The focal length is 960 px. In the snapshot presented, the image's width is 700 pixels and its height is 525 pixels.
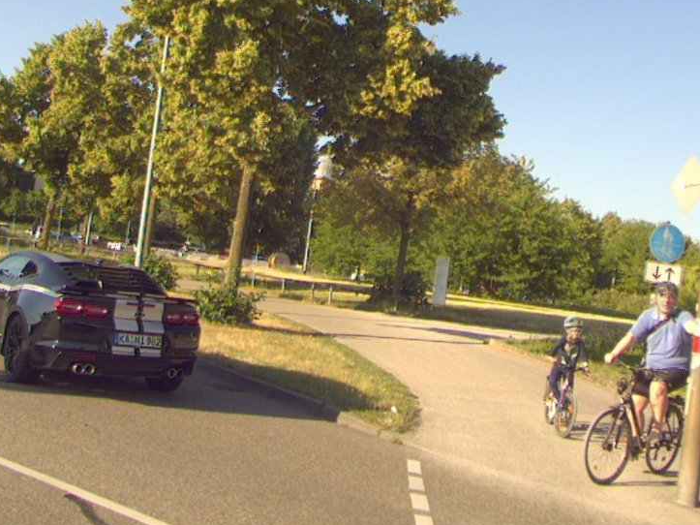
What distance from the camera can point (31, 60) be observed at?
37848 mm

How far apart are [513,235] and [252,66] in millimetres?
47998

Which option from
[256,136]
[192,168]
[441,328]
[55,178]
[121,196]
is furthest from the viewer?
[55,178]

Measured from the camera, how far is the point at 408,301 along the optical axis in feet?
109

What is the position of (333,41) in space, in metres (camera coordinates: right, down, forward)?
(-0.35, -4.22, 18.86)

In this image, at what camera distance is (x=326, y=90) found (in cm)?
1996

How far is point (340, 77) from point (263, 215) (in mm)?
22725

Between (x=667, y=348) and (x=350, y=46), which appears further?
(x=350, y=46)

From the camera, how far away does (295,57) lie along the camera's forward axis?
1966 cm

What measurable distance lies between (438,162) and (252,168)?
144 inches

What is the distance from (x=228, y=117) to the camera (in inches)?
693

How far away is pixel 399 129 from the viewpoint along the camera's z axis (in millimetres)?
17962

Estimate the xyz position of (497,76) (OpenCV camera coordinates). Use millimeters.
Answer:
(2896, -3561, 19098)

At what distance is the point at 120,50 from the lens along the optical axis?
27.8 m

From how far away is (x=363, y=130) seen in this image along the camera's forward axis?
58.9 ft

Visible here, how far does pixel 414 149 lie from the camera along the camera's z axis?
18607 mm

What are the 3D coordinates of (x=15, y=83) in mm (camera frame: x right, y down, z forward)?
(-13111, -6740, 36648)

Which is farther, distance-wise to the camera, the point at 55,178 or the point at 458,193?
the point at 55,178

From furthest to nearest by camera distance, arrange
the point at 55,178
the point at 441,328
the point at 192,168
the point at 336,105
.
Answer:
the point at 55,178
the point at 441,328
the point at 192,168
the point at 336,105

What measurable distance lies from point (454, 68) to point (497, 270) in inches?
1733

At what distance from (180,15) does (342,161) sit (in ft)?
18.5

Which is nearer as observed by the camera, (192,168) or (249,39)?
(249,39)

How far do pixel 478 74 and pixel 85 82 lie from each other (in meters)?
14.1
